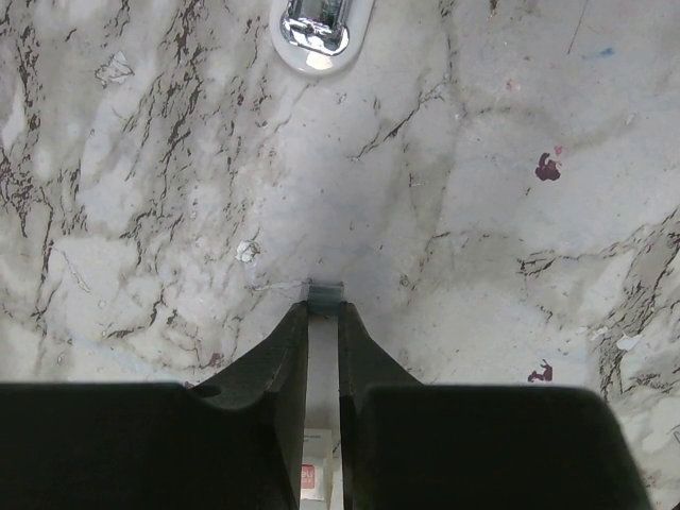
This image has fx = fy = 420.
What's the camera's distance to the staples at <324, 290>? 15.0 centimeters.
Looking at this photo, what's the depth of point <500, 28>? 12.5 centimeters.
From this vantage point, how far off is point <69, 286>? 14.9 centimeters.
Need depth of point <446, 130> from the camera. 13.4 centimeters.
